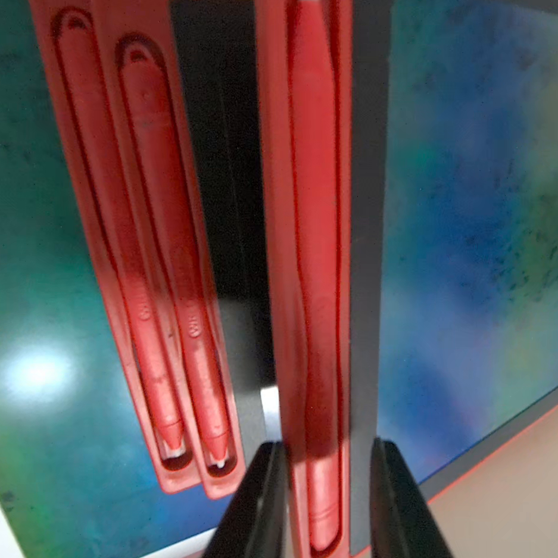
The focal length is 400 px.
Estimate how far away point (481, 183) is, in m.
0.107
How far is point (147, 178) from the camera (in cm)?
10.1
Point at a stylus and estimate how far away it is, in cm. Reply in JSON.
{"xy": [140, 74], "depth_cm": 9.1}
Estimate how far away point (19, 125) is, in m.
0.089
